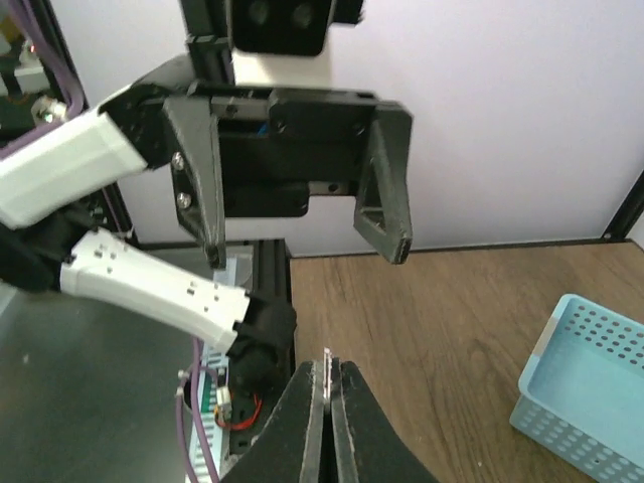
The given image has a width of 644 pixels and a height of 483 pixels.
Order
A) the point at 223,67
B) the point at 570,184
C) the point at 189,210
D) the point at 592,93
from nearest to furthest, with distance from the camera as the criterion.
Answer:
the point at 189,210, the point at 223,67, the point at 592,93, the point at 570,184

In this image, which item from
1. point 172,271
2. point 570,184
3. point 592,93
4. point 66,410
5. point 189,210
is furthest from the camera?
point 570,184

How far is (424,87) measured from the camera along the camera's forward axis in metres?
0.62

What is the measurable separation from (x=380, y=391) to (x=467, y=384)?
125 mm

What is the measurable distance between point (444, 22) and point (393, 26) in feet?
0.24

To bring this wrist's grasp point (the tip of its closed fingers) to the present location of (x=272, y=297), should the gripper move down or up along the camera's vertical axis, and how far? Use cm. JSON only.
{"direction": "down", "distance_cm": 3.4}

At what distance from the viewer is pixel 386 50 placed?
1.882ft

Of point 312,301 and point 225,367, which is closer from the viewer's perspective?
point 225,367

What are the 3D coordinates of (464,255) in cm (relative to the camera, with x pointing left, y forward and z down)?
(-28.1, 76.2, 2.6)

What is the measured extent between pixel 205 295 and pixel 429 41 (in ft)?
1.56

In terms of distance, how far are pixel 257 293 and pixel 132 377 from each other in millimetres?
239

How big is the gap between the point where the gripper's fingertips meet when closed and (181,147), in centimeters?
11.5

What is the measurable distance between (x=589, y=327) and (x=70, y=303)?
2.687ft

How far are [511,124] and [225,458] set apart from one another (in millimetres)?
676

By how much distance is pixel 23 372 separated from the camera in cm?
55.2

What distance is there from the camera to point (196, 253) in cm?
75.1

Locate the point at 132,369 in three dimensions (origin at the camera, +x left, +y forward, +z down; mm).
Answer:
(269, 559, 184)

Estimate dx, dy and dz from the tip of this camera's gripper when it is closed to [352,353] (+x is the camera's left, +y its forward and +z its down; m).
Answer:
(-0.047, 0.492, 0.133)

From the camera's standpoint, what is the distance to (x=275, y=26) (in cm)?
17.0

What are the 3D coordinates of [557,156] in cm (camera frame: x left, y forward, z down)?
(-44.7, 73.0, -16.0)

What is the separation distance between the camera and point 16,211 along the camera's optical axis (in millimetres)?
354

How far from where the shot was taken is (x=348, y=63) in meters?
0.58

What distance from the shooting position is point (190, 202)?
186 millimetres

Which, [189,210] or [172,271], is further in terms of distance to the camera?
[172,271]

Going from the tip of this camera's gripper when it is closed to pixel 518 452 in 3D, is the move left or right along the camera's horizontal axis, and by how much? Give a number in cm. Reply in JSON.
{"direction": "right", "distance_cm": 24.6}

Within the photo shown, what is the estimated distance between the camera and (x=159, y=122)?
0.28 m

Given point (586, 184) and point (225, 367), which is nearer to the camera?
point (225, 367)
